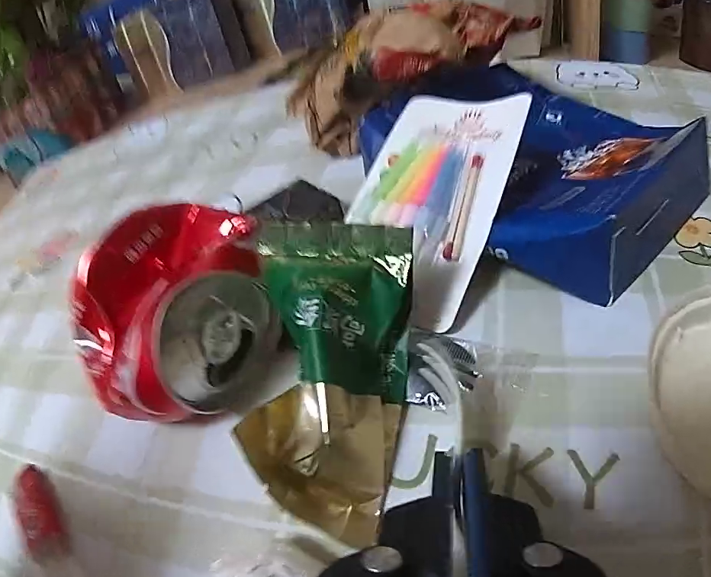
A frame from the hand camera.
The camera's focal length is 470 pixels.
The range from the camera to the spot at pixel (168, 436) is 17.7 cm.
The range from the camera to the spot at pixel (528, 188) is 19.8 cm.
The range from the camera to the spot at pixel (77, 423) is 19.9 cm.
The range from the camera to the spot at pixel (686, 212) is 18.5 cm.
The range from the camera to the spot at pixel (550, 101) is 26.1 cm.
